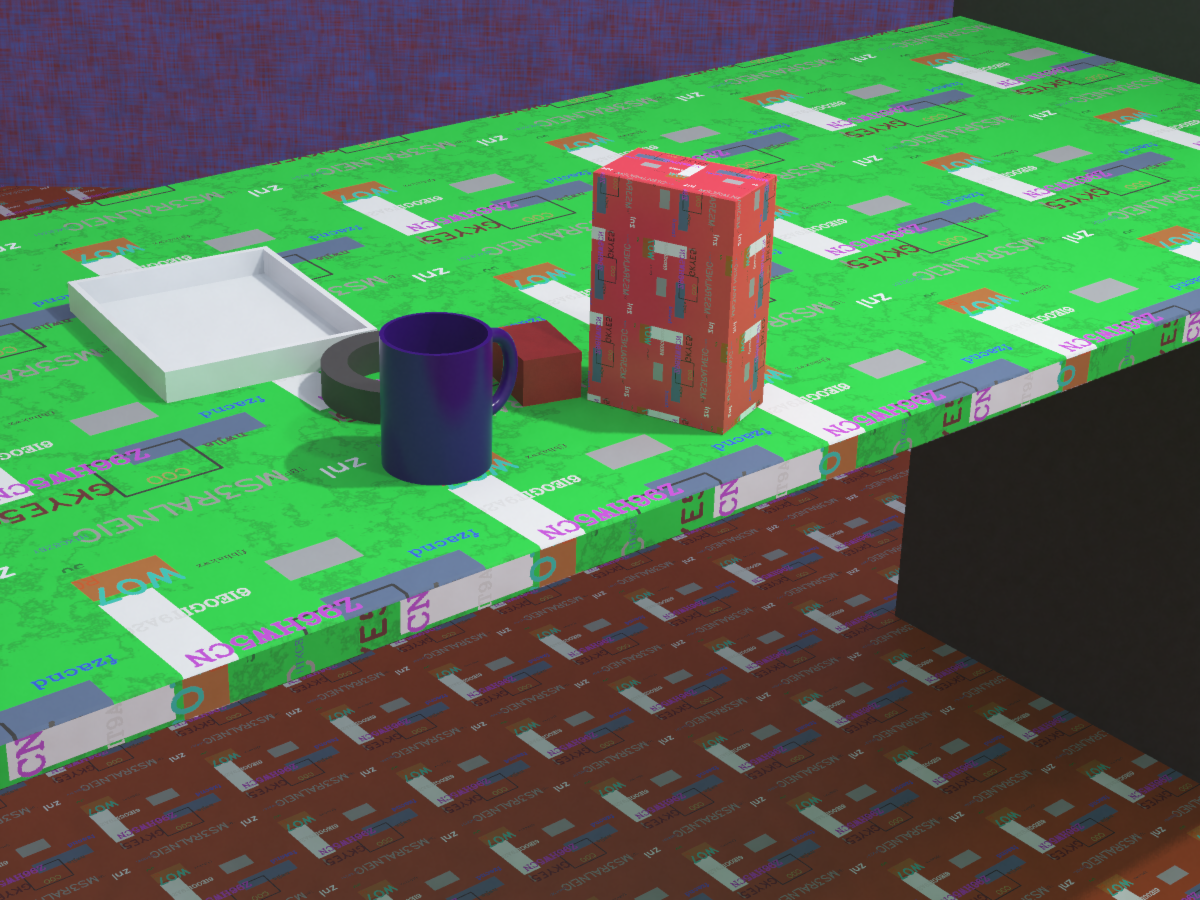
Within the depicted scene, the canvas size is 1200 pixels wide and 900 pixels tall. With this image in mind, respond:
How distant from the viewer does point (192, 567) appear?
4.320 feet

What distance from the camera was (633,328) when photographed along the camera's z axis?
4.939 ft

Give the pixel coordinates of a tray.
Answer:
[214,321]

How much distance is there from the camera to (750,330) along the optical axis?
1500mm

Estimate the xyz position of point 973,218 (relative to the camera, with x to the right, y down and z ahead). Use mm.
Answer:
(324, -201, 1912)

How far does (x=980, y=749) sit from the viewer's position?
8.567ft

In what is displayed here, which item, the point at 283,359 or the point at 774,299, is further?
the point at 774,299

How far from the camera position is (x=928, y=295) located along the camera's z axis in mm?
1745

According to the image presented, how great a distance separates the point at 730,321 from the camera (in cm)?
146.7

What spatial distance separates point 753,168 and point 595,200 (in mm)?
564

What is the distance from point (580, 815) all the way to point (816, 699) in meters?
0.38

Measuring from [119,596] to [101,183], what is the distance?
125.49 inches

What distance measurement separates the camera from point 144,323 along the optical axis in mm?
1645

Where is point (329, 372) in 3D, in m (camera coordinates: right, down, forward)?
(-0.187, -0.053, 1.521)

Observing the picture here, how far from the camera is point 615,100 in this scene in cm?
220.1

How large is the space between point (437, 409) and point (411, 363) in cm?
3.5

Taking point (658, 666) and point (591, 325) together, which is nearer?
point (591, 325)

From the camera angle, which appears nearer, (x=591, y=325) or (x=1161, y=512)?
(x=591, y=325)

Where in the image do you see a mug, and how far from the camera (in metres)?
(440, 396), 1.395 metres
